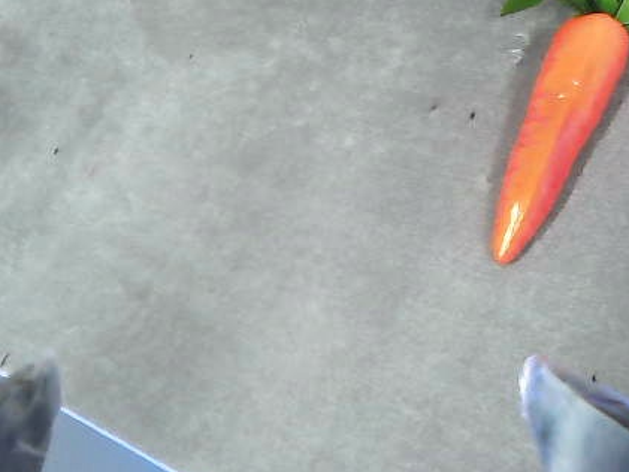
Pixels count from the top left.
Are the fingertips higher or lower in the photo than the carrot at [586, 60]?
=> lower
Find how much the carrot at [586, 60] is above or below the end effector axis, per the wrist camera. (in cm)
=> up by 3.6 cm
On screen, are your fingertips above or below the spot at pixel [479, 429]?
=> above
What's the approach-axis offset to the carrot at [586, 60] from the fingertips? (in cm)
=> 24.0 cm
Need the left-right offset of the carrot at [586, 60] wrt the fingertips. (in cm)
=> right by 14.8 cm
